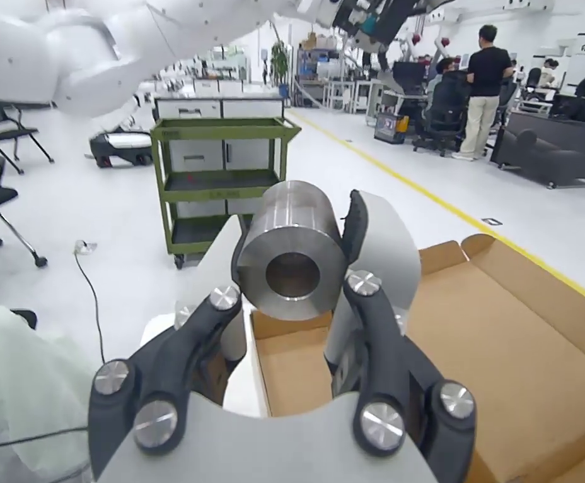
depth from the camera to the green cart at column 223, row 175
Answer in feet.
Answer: 5.5
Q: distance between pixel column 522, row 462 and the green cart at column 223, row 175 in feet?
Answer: 5.4
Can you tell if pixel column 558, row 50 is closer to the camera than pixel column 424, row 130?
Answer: Yes.
